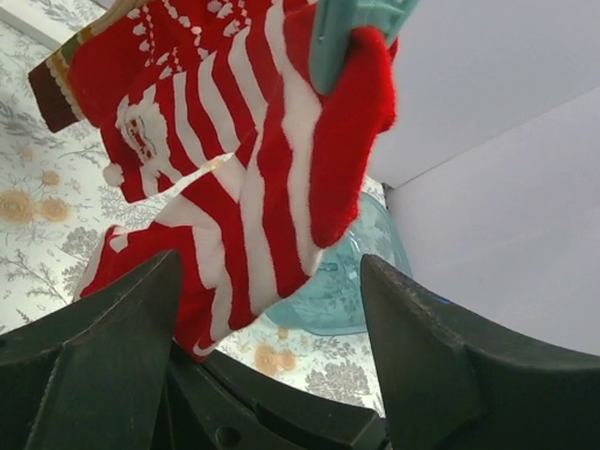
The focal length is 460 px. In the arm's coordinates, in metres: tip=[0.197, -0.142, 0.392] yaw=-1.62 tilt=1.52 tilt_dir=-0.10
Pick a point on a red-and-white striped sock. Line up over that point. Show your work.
Red-and-white striped sock: pixel (280, 223)
Going straight down, the gripper lands at: (237, 281)
Gap right in the picture ≈ -0.009 m (measured parallel to the ground, though from here the point appears right of the landing spot)
Gap up in the picture ≈ 0.005 m
Picture right, in the arm's axes = (cos(yaw), sin(yaw)) = (cos(-1.62), sin(-1.62)) = (-0.049, -0.999)
Picture up, in the arm's axes = (-sin(yaw), cos(yaw)) = (0.999, -0.049)
Move = gap right × picture right + gap up × picture up = -0.009 × (-0.049, -0.999) + 0.005 × (0.999, -0.049) = (0.005, 0.009) m
New position = tip + move = (0.197, -0.142) + (0.005, 0.009) = (0.202, -0.133) m
Distance to move = √(0.005² + 0.009²) = 0.010 m
Lined up before moving (within 0.02 m)? 0.010 < 0.02, so yes
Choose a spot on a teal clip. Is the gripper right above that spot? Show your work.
Teal clip: pixel (350, 2)
Going straight down, the gripper lands at: (237, 281)
Gap right in the picture ≈ -0.037 m (measured parallel to the ground, though from here the point appears right of the landing spot)
Gap up in the picture ≈ 0.030 m
Picture right, in the arm's axes = (cos(yaw), sin(yaw)) = (cos(-1.62), sin(-1.62)) = (-0.049, -0.999)
Picture up, in the arm's axes = (-sin(yaw), cos(yaw)) = (0.999, -0.049)
Move = gap right × picture right + gap up × picture up = -0.037 × (-0.049, -0.999) + 0.030 × (0.999, -0.049) = (0.032, 0.035) m
New position = tip + move = (0.197, -0.142) + (0.032, 0.035) = (0.229, -0.107) m
Distance to move = √(0.032² + 0.035²) = 0.047 m
Lined up (within 0.02 m)? 0.047 ≥ 0.02, so no
